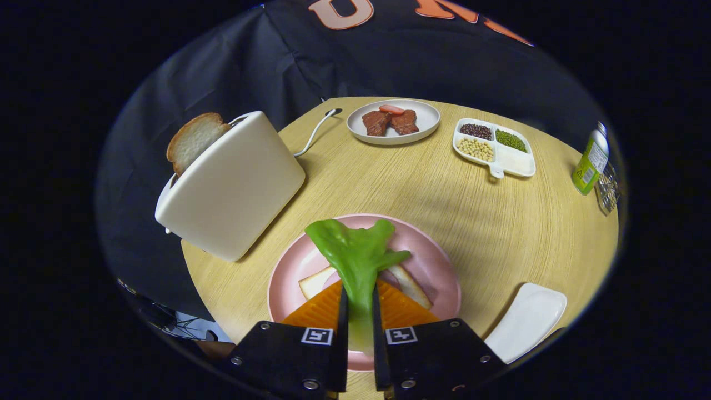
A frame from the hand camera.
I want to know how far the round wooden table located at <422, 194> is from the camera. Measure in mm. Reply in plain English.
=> The camera sees the round wooden table located at <422, 194> at a depth of 246 millimeters.
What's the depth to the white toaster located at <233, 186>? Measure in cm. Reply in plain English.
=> Along the camera's viewing axis, the white toaster located at <233, 186> is 19.1 centimeters out.
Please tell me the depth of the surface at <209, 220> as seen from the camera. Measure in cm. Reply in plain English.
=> The range from the camera to the surface at <209, 220> is 17.4 centimeters.
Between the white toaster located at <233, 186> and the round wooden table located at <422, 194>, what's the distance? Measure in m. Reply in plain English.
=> The Euclidean distance from the white toaster located at <233, 186> to the round wooden table located at <422, 194> measures 0.255 meters.
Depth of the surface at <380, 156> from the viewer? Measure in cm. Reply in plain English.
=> The surface at <380, 156> is at a depth of 31.5 centimeters.
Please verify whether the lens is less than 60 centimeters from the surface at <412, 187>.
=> yes
